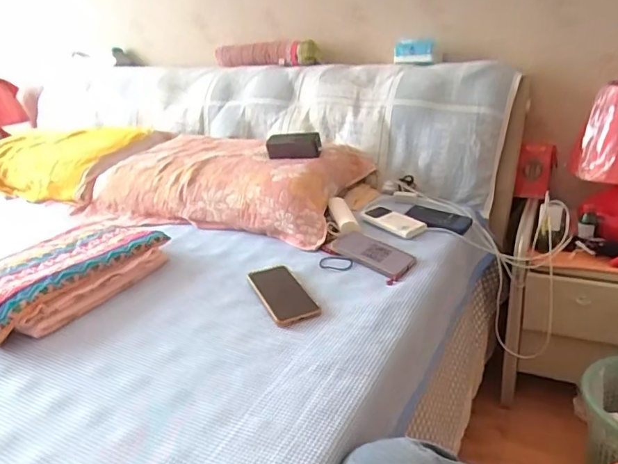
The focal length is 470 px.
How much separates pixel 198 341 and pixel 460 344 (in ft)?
1.753

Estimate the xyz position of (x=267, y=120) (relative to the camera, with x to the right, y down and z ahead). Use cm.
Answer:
(-12.2, -33.9, 144.2)

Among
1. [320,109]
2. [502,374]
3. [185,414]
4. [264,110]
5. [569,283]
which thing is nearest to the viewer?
[185,414]

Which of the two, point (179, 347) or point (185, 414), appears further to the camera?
point (179, 347)

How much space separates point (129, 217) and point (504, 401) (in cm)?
105.9

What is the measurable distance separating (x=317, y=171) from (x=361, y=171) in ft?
0.590

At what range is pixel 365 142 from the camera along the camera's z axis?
125.2cm

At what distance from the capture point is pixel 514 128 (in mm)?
1200

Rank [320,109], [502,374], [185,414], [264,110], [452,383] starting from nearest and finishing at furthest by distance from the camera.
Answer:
[185,414] < [452,383] < [502,374] < [320,109] < [264,110]

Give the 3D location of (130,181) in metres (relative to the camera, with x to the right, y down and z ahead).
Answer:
(-0.444, -0.127, 1.214)

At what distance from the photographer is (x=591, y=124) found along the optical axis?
3.307 feet

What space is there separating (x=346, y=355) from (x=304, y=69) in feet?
3.303

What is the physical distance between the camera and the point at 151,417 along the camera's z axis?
603 mm

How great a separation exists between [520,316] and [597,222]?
29.8 cm

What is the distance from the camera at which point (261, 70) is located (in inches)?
60.01

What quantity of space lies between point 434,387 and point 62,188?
112.6 centimetres

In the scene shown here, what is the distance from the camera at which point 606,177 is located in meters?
0.994

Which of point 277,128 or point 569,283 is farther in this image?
point 277,128

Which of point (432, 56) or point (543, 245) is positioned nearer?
point (543, 245)

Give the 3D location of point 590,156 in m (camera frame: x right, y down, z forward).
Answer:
(0.646, -0.174, 1.022)

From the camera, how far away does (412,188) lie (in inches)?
45.68

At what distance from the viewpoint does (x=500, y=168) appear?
1169 mm

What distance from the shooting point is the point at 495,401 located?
1.161m
